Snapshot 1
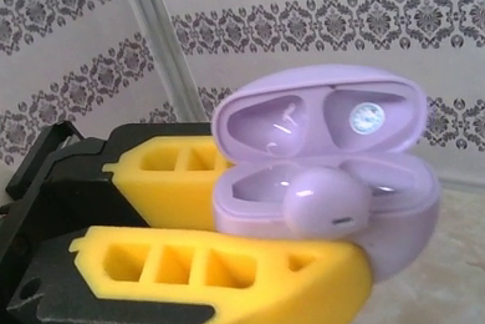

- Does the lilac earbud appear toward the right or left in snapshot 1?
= right
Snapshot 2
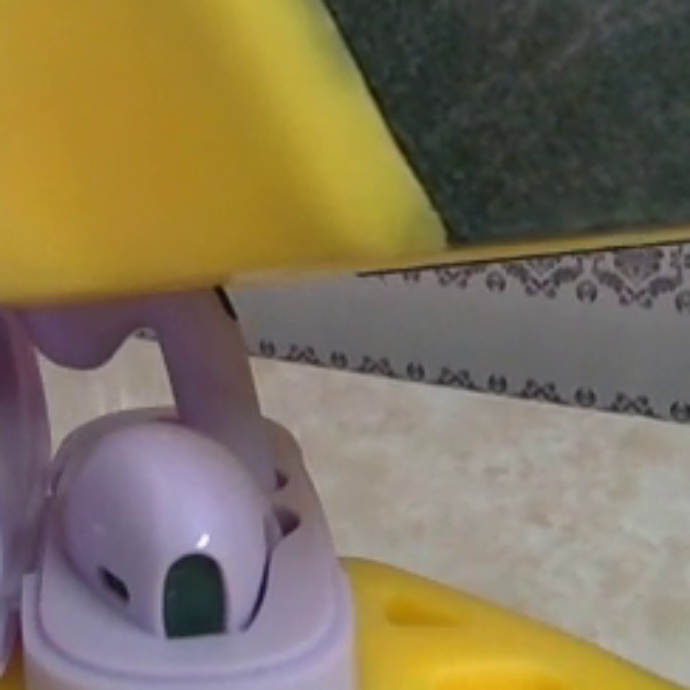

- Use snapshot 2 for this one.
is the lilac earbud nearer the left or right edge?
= left
